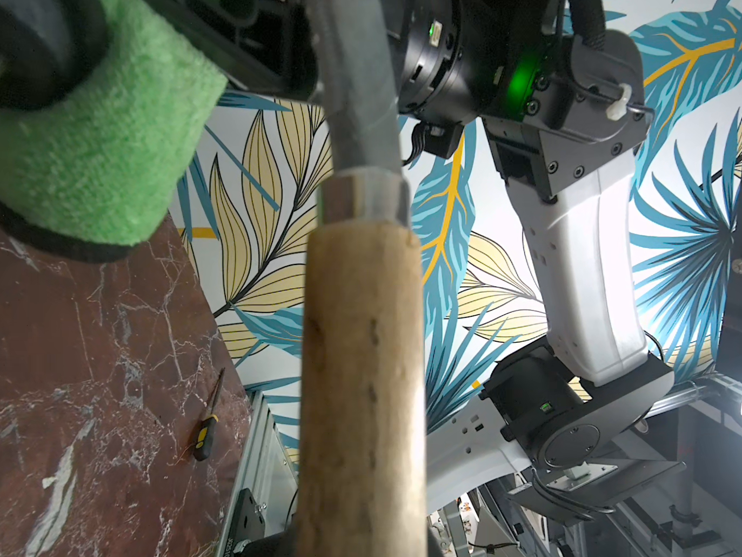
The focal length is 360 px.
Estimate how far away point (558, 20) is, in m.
0.179
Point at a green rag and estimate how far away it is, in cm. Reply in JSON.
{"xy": [82, 163], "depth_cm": 8.9}
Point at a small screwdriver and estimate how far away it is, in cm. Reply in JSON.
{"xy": [201, 451], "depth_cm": 39.2}
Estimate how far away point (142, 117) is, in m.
0.093
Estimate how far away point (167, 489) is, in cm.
34.2
